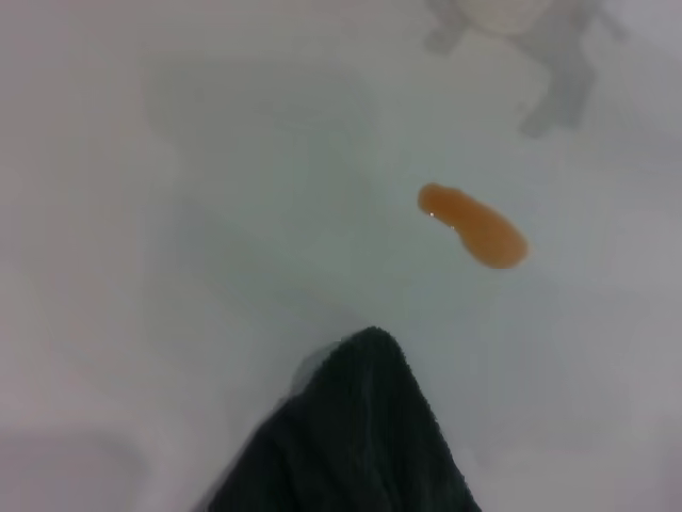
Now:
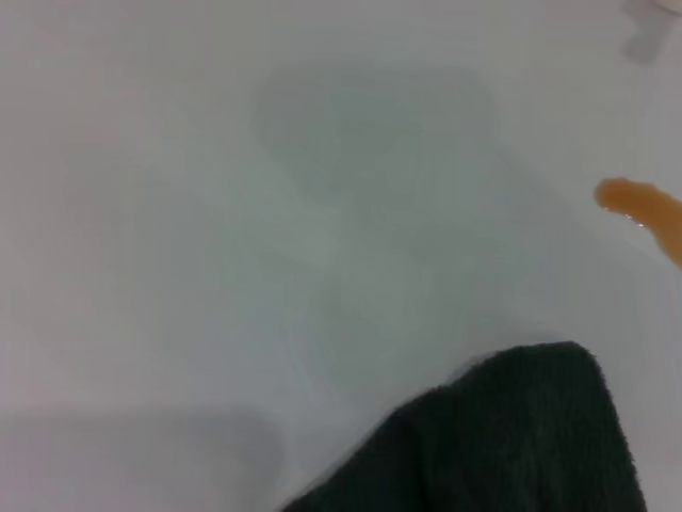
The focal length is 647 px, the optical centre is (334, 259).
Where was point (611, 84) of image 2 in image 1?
[431, 100]
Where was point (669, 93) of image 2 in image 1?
[482, 108]
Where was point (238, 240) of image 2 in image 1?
[71, 247]
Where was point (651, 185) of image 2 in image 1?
[460, 190]
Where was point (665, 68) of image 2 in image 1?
[480, 85]
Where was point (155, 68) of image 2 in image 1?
out of view
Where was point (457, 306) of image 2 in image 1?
[284, 303]
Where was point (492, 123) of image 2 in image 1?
[323, 134]
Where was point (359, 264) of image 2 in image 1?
[193, 266]
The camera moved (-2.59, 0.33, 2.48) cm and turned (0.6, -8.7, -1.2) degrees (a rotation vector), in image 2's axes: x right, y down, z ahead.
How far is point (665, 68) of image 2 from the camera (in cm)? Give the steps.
In image 1: (480, 85)
Lens distortion: small
With the camera's turn undone = (480, 85) rotated by (-0.6, 8.7, 1.2) degrees = (591, 88)
Parallax in x = 591 - 665 = -74 px
Pixels from centre = 591 - 334 = 257 px
Depth = (focal length · move right - pixels from centre · move ahead) / parallax = (647 · (-2.59) - 257 · 2.48) / (-74) = (-1675.73 - 637.36) / (-74) = -2313.09 / (-74) = 31.3 cm
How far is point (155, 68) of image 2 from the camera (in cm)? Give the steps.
In image 1: out of view, so can't triangulate
Depth ≈ 26.7 cm
